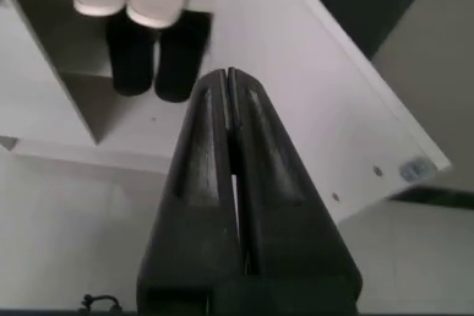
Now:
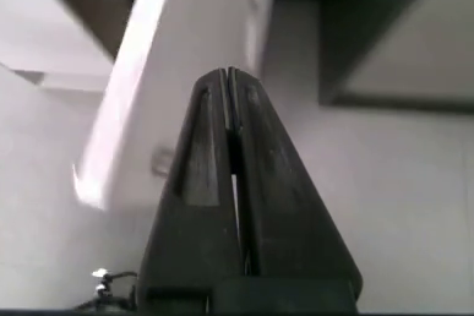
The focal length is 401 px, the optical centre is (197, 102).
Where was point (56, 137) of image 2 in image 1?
[25, 203]
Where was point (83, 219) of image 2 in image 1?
[44, 287]
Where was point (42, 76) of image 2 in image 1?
[15, 142]
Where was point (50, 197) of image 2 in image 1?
[12, 264]
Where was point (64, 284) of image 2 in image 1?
out of view
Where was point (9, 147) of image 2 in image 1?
out of view
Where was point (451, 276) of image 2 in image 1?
out of view
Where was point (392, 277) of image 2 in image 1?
out of view
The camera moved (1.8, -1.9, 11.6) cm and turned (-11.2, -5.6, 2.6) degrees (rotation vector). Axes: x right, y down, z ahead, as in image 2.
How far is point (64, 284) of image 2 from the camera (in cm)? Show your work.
Match in image 1: out of view, so can't triangulate
Depth ≈ 102.5 cm
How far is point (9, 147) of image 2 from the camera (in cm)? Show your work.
Match in image 1: out of view, so can't triangulate
Depth ≈ 109.8 cm
